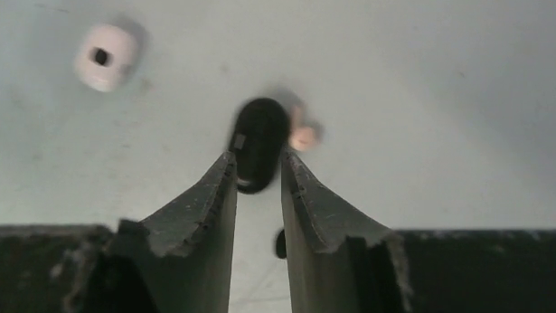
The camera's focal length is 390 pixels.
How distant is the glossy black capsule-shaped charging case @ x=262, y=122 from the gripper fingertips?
0.112 meters in a straight line.
